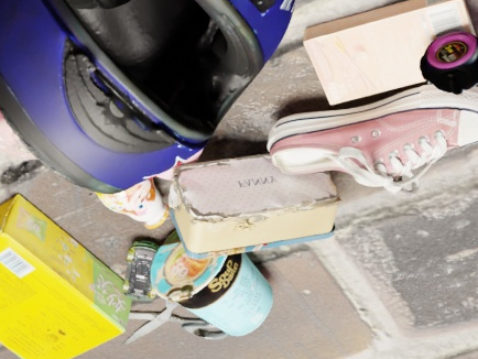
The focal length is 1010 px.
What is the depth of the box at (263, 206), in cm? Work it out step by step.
Endpoints: (170, 215), (339, 196)
Physical size ~ 17.8 cm
Apparent size = sqrt((339 - 170)**2 + (215 - 196)**2) = 170 px
Distance from the camera = focal length * physical size / apparent size = 1010 * 17.8 / 170 = 105.8 cm
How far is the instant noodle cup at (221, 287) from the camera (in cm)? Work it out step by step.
Endpoints: (158, 248), (268, 316)
Physical size ~ 15.1 cm
Apparent size = sqrt((268 - 158)**2 + (316 - 248)**2) = 129 px
Distance from the camera = focal length * physical size / apparent size = 1010 * 15.1 / 129 = 118.2 cm
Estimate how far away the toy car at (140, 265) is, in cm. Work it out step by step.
Endpoints: (143, 236), (138, 301)
Physical size ~ 7.8 cm
Apparent size = sqrt((143 - 138)**2 + (301 - 236)**2) = 65 px
Distance from the camera = focal length * physical size / apparent size = 1010 * 7.8 / 65 = 121.2 cm
